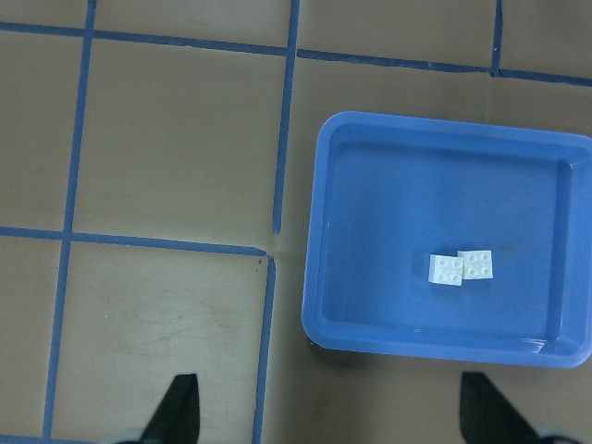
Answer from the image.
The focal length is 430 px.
Along the viewing direction, how far away is the spot at (181, 133)? About 0.508 m from the camera.
Estimate how far from the lens the spot at (215, 237) is. Maybe 0.505 m.
please estimate depth for the spot at (335, 408) Close to 0.501 m.
How far into the scene is the spot at (147, 42), counting from the camera? 0.510 m or so.
What's the distance to the spot at (51, 257) from the camera position? That's 0.500 m.
